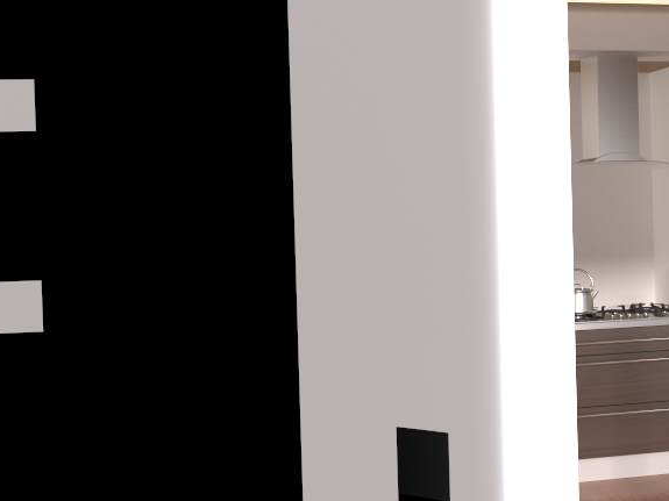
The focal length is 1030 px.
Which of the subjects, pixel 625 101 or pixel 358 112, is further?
pixel 625 101

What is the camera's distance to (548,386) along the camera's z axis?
2082mm

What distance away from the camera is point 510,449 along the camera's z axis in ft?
6.74

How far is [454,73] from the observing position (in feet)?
6.59

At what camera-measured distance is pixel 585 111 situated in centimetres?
593

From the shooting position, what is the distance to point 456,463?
80.2 inches

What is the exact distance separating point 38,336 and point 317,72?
0.70 meters

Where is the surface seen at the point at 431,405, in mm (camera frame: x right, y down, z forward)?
(190, 304, 2025)

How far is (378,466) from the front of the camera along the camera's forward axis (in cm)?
201

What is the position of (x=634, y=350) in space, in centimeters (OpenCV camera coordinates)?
(168, 56, 567)

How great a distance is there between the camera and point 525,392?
2.05 meters

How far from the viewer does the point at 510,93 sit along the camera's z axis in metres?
2.03

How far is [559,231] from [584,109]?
4.07 meters

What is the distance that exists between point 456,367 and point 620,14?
4.23m

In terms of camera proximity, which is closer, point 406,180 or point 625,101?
point 406,180

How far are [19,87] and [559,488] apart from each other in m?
1.30

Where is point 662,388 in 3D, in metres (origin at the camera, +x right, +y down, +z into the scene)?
(1.85, 0.78, 5.70)

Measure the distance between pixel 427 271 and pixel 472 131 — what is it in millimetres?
290

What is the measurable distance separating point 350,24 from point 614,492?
4.21 metres

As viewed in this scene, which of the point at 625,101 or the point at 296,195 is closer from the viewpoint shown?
the point at 296,195

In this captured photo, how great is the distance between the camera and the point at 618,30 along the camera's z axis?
5.67m
